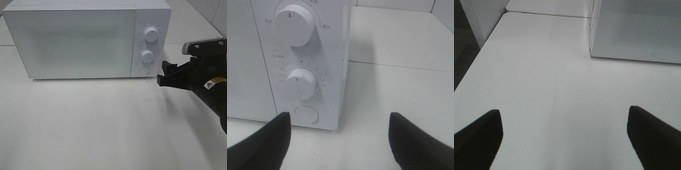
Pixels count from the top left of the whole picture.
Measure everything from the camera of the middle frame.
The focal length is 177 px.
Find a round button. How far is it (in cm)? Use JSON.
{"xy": [306, 114], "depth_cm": 26.1}
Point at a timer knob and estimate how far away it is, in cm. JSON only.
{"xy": [300, 84], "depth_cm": 20.8}
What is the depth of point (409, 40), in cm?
63.4
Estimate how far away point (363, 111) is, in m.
0.338
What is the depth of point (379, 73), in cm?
45.3
